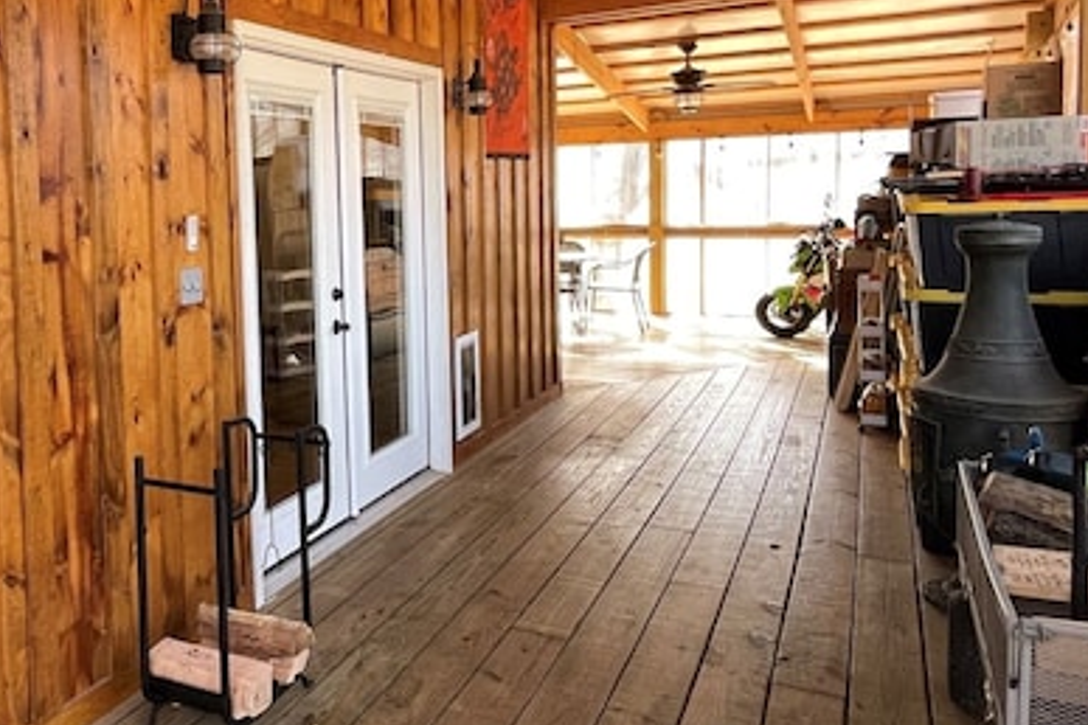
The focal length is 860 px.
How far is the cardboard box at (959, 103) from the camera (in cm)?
500.0
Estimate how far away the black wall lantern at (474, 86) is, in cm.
479.5
